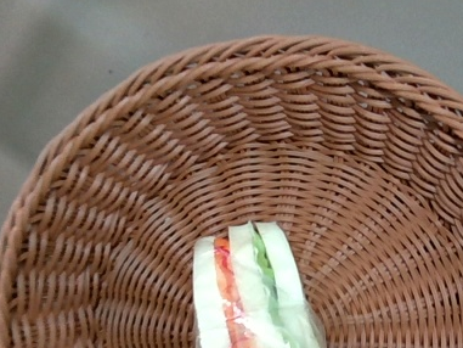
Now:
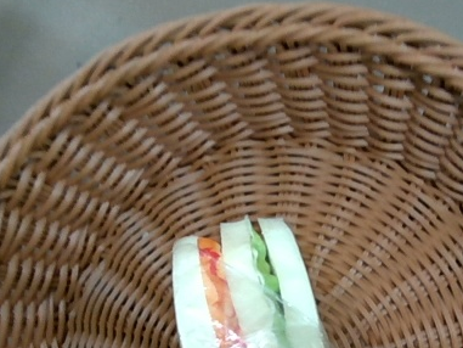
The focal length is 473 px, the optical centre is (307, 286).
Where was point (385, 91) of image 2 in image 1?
[368, 108]
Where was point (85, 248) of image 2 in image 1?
[116, 229]
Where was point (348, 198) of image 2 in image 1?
[336, 193]
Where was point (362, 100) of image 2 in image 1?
[350, 114]
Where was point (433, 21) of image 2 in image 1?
[413, 44]
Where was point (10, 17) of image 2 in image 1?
[51, 28]
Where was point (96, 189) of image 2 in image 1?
[128, 180]
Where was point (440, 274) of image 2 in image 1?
[410, 257]
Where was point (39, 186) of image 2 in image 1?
[83, 178]
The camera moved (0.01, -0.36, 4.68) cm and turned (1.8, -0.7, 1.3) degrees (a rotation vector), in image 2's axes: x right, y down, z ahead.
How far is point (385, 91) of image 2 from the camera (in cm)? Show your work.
Match in image 1: (368, 108)
Lens distortion: small
With the camera's turn undone = (368, 108) rotated by (-1.8, 0.7, -1.3) degrees = (369, 123)
Parallax in y = 123 - 91 = 32 px
Pixels from centre = 123 - 286 = -163 px
Depth = (focal length · move down - pixels from centre · move ahead) / parallax = (473 · (-0.36) - (-163) · 4.68) / 32 = (-170.28 - (-762.84)) / 32 = 592.56 / 32 = 18.5 cm
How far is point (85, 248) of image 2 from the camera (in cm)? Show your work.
Match in image 1: (116, 229)
Lens distortion: small
With the camera's turn undone = (116, 229) rotated by (-1.8, 0.7, -1.3) degrees = (122, 249)
Parallax in x = 122 - 85 = 37 px
Pixels from centre = 122 - 307 = -185 px
Depth = (focal length · move right - pixels from centre · move ahead) / parallax = (473 · 0.01 - (-185) · 4.68) / 37 = (4.73 - (-865.8)) / 37 = 870.53 / 37 = 23.5 cm
